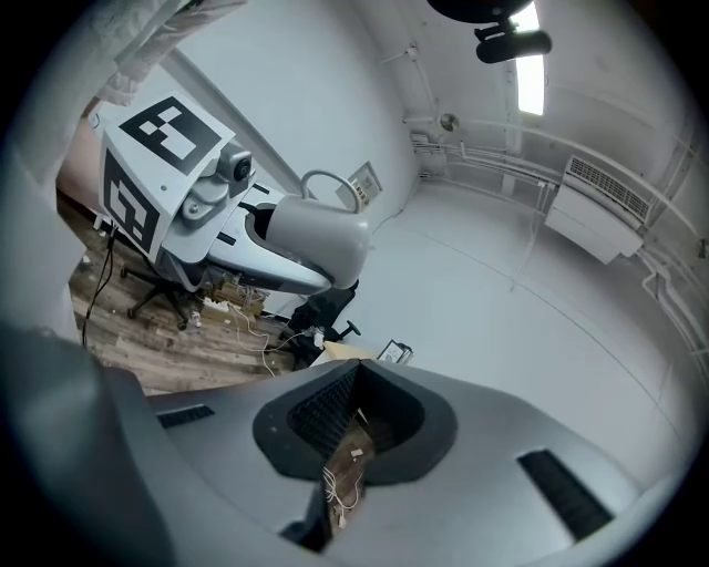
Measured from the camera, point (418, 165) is 1.868 m away.
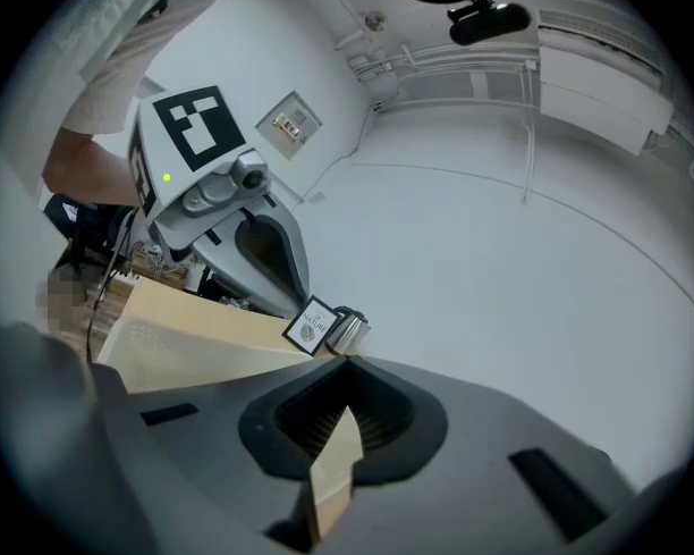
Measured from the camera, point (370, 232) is 1.099 m away.
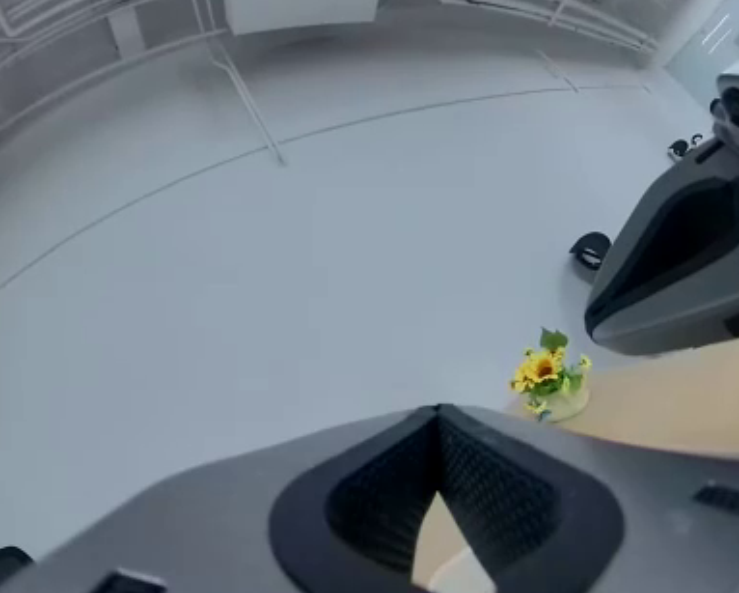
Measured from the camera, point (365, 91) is 1.190 m away.
